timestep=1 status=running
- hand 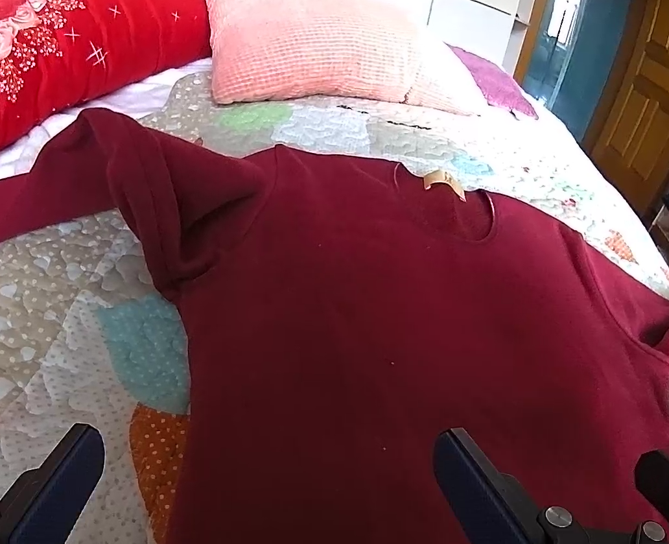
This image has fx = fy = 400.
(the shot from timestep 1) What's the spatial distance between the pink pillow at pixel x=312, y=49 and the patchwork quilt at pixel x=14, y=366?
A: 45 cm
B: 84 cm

A: 45 cm

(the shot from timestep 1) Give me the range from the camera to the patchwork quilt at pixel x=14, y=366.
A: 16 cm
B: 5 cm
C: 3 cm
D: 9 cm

A: 16 cm

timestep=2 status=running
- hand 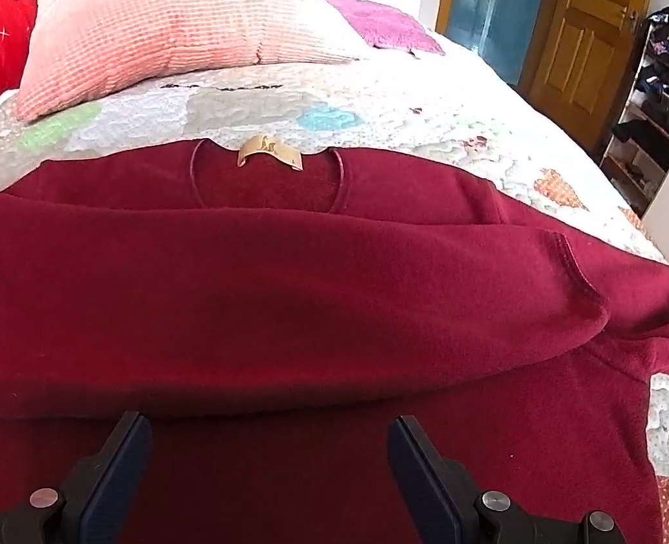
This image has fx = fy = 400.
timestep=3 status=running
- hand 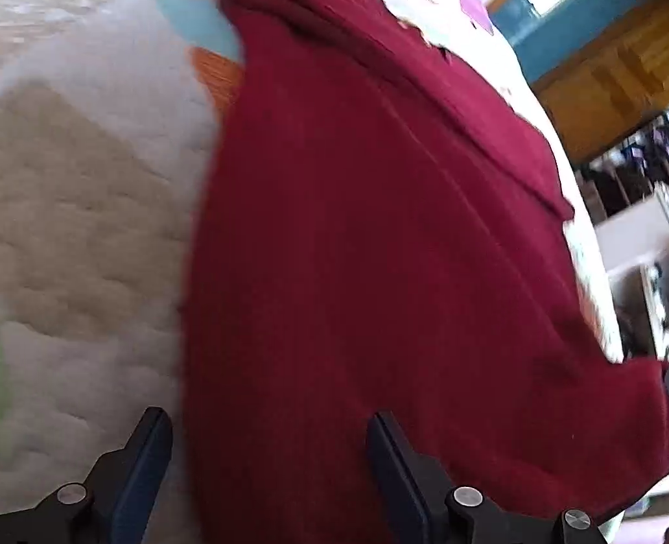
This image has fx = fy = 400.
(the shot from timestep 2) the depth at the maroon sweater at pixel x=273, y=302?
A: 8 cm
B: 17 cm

B: 17 cm

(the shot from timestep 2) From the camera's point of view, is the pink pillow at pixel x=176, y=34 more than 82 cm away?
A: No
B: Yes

A: No

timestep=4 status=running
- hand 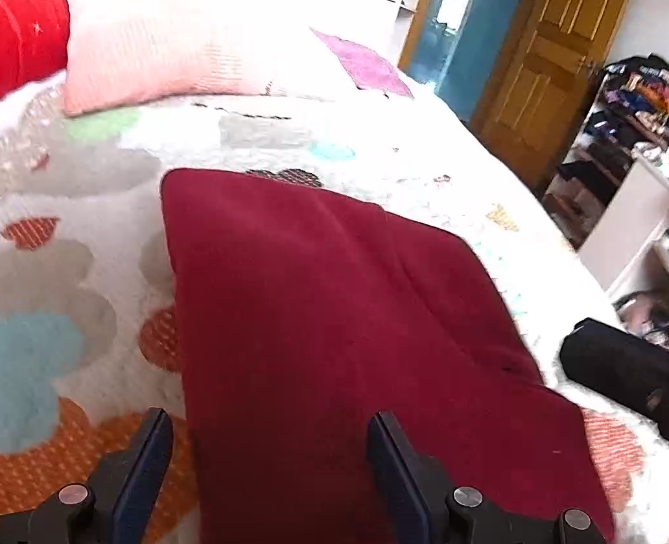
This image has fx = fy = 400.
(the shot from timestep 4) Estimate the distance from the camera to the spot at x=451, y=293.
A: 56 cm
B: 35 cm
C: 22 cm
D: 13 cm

C: 22 cm

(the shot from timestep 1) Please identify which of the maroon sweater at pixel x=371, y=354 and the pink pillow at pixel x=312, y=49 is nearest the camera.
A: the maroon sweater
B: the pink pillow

A: the maroon sweater

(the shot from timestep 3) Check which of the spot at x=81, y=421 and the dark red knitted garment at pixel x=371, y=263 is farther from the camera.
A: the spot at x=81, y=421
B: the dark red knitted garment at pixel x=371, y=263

B: the dark red knitted garment at pixel x=371, y=263

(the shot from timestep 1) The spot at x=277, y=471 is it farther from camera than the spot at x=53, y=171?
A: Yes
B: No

B: No

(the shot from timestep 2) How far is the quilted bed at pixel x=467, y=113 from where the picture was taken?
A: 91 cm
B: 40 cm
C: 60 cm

B: 40 cm

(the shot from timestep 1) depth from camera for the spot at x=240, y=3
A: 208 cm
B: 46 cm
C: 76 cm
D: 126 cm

B: 46 cm

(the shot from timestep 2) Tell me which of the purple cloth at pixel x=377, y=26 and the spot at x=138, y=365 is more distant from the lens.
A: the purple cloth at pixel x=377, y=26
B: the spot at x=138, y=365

A: the purple cloth at pixel x=377, y=26

